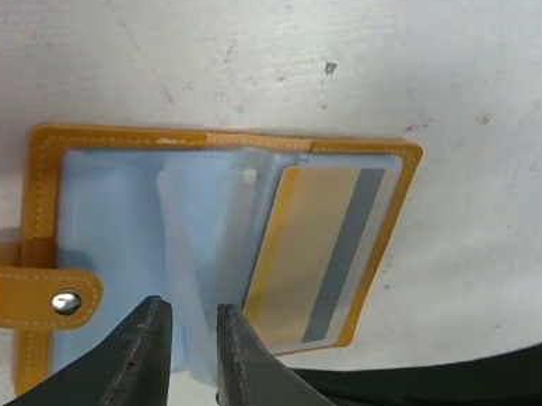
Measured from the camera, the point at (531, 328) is 39.9 cm away.
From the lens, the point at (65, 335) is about 20.9 cm away.
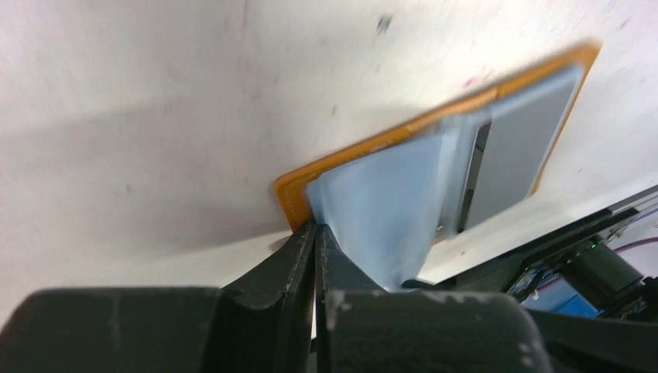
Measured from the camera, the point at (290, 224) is 14.5 cm away.
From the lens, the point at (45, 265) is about 10.9 cm away.
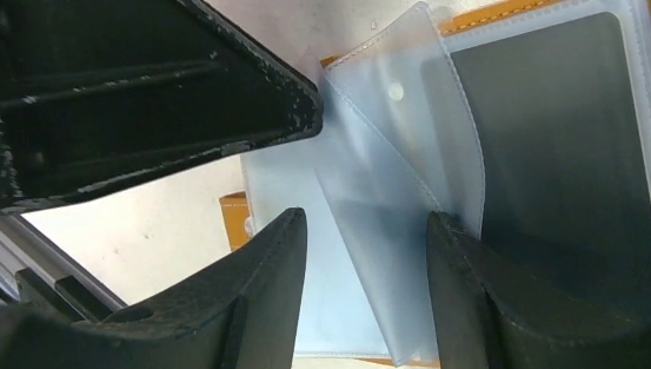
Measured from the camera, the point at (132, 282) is 33.1 cm away.
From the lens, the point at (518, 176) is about 12.4 cm away.
